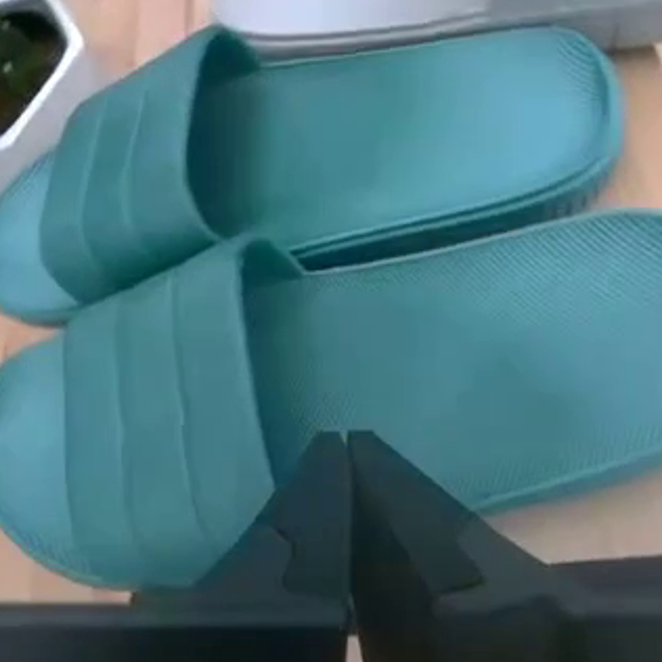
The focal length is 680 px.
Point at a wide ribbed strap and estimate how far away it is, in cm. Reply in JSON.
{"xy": [170, 482], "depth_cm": 19.5}
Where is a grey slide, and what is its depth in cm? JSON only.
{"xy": [311, 5], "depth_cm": 28.7}
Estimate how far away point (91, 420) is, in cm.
21.6
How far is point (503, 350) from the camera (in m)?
0.21
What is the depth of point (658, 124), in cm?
24.9
